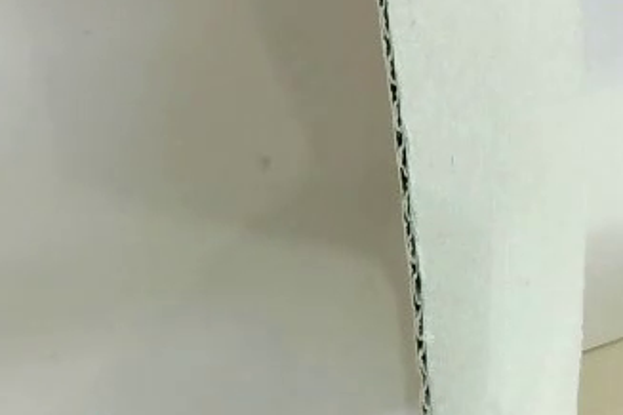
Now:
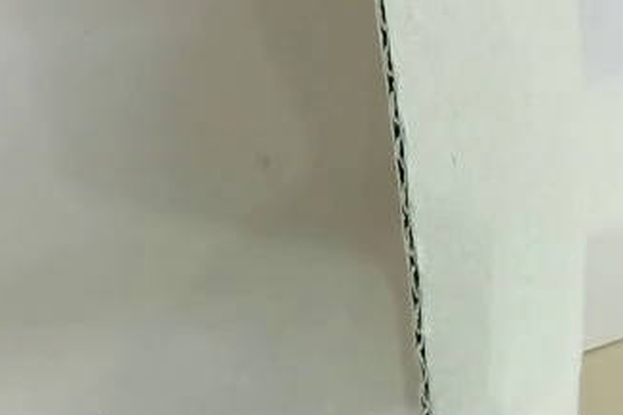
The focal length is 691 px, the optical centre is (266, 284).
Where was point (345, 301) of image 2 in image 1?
[345, 302]
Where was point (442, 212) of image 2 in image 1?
[443, 217]
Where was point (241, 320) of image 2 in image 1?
[240, 321]
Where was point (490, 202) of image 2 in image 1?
[491, 208]
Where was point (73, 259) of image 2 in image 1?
[73, 260]
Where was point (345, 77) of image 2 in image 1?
[346, 78]
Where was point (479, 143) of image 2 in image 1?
[480, 149]
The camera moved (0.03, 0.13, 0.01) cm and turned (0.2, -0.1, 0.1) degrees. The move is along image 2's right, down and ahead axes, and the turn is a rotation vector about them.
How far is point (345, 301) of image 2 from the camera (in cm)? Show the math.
In image 1: (345, 302)
Lens distortion: small
Corrected for the turn = (345, 302) rotated by (-0.2, 0.1, -0.1) degrees = (346, 304)
Disparity in y = 304 - 301 = 3 px, too small to triangulate
Depth by eye ≈ 30.9 cm
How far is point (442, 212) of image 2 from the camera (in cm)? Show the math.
In image 1: (443, 217)
Lens distortion: small
Corrected for the turn = (443, 217) rotated by (-0.2, 0.1, -0.1) degrees = (444, 219)
Disparity in y = 219 - 212 = 7 px, too small to triangulate
Depth by eye ≈ 12.3 cm
